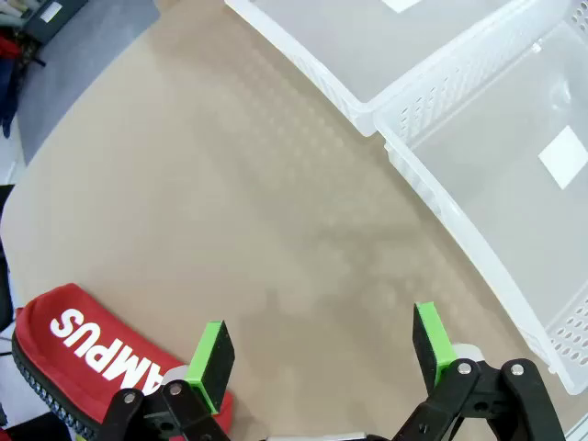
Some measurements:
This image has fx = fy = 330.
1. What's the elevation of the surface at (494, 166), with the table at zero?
It's 0.000 m up.
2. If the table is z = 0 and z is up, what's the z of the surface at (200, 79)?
Its height is 0.000 m.
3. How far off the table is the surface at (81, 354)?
It's 0.053 m up.
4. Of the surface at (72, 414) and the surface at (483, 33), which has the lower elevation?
It's the surface at (483, 33).
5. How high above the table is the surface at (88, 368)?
It's 0.058 m up.
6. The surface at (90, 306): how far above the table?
Its height is 0.017 m.
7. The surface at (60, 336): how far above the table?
Its height is 0.056 m.
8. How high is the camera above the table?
The camera is at 0.246 m.
